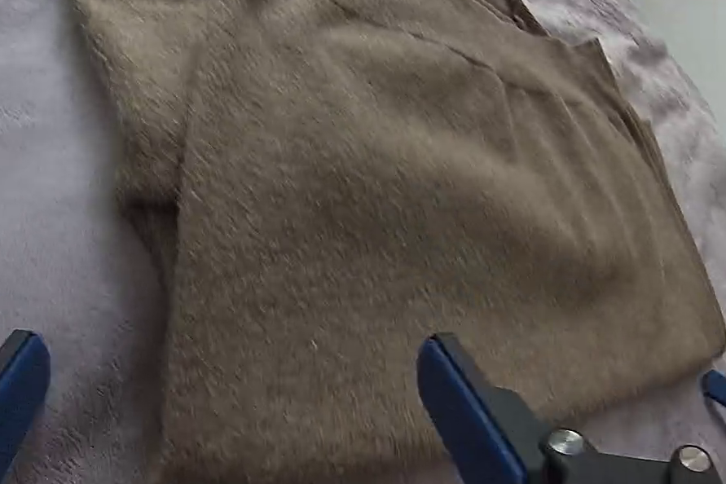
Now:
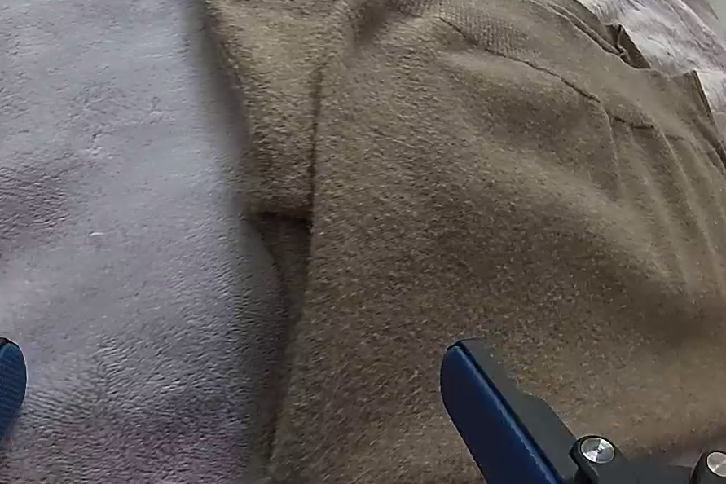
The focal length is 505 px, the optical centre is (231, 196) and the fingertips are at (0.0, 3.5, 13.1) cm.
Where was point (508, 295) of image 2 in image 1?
[403, 262]
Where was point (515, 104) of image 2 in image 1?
[399, 74]
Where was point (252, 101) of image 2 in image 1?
[121, 90]
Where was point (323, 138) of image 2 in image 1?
[196, 111]
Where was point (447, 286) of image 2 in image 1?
[335, 255]
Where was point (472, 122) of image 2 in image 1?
[355, 92]
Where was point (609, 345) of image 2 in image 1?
[518, 307]
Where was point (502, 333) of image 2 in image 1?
[401, 300]
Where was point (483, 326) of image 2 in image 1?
[380, 294]
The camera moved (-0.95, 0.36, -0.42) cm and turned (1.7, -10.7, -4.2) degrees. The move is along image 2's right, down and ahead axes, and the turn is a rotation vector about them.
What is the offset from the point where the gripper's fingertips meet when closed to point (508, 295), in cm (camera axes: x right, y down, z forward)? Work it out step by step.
In image 1: (403, 262)
Lens distortion: too large to triangulate
Estimated depth ≈ 15.4 cm
Right of the camera ≈ 9.6 cm
Down from the camera ≈ 3.4 cm
Offset = (right, down, depth) - fingertips = (9.6, 3.4, 15.4) - (0.0, 3.5, 13.1) = (9.6, -0.1, 2.3) cm
Between the fingers? no
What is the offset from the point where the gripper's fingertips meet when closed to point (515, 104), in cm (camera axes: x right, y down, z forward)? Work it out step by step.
In image 1: (399, 74)
Lens distortion: too large to triangulate
Estimated depth ≈ 20.3 cm
Right of the camera ≈ 13.1 cm
Down from the camera ≈ -4.2 cm
Offset = (right, down, depth) - fingertips = (13.1, -4.2, 20.3) - (0.0, 3.5, 13.1) = (13.1, -7.7, 7.2) cm
Between the fingers? no
